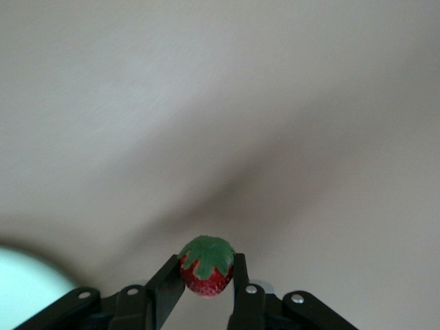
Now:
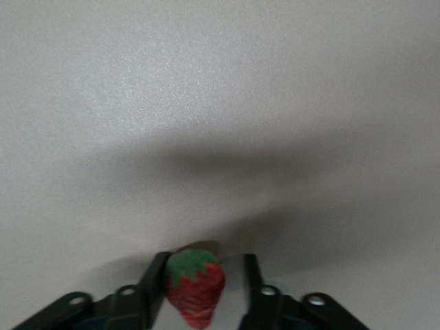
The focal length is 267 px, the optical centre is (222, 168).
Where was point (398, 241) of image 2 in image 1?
[419, 122]
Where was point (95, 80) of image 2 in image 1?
[231, 80]
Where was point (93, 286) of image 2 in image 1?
[256, 202]
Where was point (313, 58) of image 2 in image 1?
[345, 30]
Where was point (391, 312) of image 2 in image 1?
[426, 166]
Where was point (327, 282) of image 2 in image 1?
[385, 159]
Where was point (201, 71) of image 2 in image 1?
[286, 57]
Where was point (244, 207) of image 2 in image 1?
[328, 128]
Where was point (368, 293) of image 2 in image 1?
[410, 158]
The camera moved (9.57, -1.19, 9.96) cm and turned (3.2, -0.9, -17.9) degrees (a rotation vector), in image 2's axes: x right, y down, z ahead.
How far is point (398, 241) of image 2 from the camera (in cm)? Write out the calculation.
In image 1: (419, 122)
Lens distortion: small
With the camera's turn undone = (419, 122) rotated by (-3.2, 0.9, 17.9) degrees = (428, 200)
Disparity in y = 200 - 241 = -41 px
Pixels from centre = 200 - 168 = 32 px
Depth = (focal length * move down - pixels from centre * move ahead) / disparity = (267 * (-1.19) - 32 * 9.96) / (-41) = (-317.73 - 318.72) / (-41) = -636.45 / (-41) = 15.5 cm
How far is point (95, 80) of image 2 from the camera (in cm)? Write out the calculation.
In image 1: (231, 80)
Lens distortion: small
With the camera's turn undone = (231, 80) rotated by (-3.2, 0.9, 17.9) degrees = (259, 103)
Disparity in x = 259 - 95 = 164 px
Pixels from centre = 259 - 222 = 37 px
Depth = (focal length * move right - pixels from centre * move ahead) / disparity = (267 * 9.57 - 37 * 9.96) / 164 = (2555.19 - 368.52) / 164 = 2186.67 / 164 = 13.3 cm
